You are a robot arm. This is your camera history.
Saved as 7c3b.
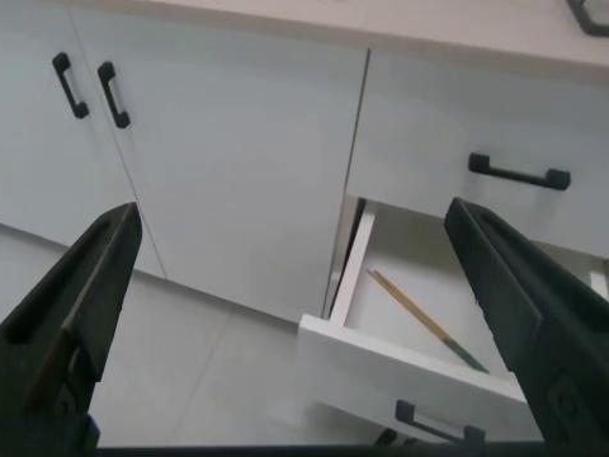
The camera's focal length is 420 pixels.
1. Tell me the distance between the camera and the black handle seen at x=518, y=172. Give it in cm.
51.0 centimeters
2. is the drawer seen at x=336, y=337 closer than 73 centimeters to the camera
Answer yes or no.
yes
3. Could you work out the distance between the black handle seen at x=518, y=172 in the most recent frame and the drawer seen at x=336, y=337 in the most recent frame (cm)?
28.7 centimeters
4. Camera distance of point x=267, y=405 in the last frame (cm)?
92.3 centimeters
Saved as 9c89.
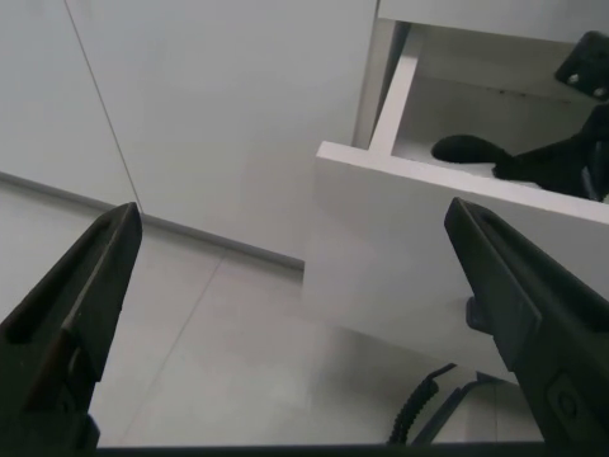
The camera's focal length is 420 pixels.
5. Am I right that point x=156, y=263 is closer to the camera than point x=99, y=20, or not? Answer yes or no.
no
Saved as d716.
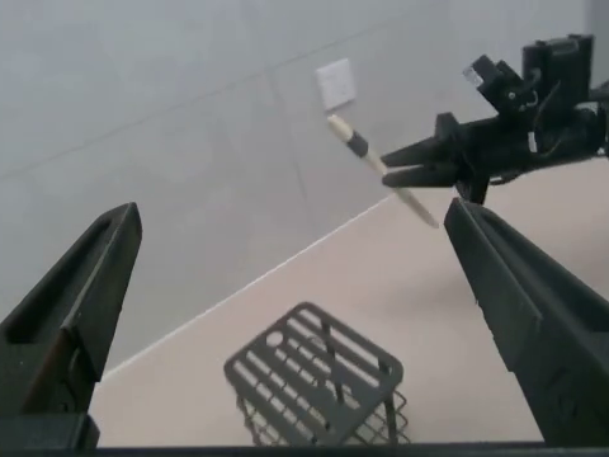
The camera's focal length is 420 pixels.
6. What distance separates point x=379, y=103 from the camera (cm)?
100.8 centimeters
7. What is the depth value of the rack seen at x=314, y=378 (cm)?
36.8 centimeters
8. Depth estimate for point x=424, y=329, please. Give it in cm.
68.5 centimeters
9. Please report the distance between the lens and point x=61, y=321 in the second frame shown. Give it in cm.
7.8 centimeters
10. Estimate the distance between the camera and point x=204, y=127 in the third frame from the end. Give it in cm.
57.5 centimeters
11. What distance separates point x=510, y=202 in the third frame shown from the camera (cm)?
94.6 centimeters
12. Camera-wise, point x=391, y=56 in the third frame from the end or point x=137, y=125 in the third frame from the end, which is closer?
point x=391, y=56 in the third frame from the end
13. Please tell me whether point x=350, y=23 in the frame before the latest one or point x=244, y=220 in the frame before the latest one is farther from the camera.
point x=244, y=220 in the frame before the latest one
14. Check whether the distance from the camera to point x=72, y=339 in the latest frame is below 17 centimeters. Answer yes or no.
yes
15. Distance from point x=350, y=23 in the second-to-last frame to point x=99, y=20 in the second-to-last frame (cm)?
31.2 centimeters
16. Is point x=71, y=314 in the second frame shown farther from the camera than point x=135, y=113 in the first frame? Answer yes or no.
no
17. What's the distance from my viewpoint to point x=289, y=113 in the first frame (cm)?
52.5 centimeters
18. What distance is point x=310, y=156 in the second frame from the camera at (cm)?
57.4 centimeters
